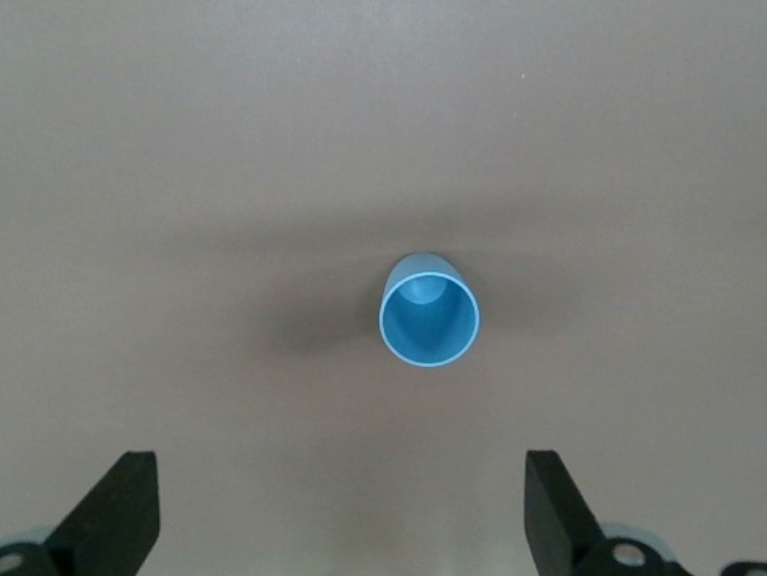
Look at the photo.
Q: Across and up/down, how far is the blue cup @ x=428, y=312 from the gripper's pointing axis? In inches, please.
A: right by 2.0 inches, then down by 2.0 inches
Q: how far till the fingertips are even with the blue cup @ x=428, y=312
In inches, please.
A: 15.9 inches
